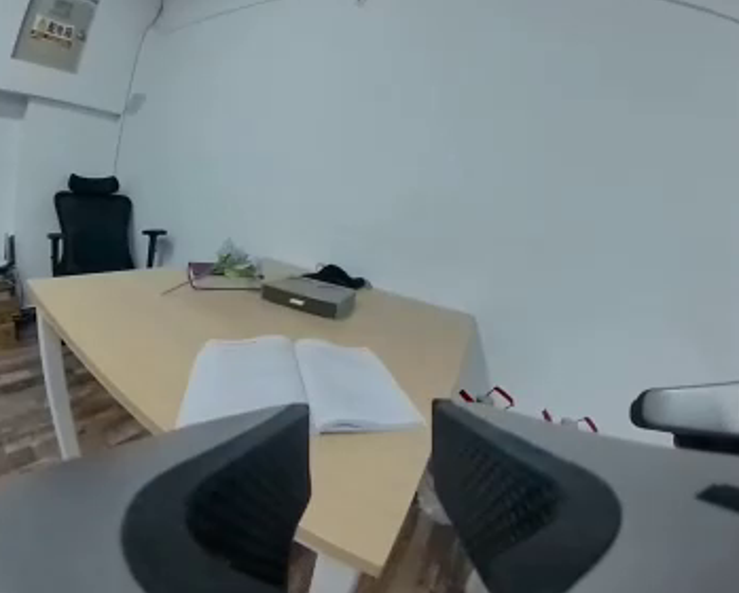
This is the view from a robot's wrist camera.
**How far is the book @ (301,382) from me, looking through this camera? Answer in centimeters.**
53.3

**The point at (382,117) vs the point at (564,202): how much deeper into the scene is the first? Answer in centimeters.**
18.5

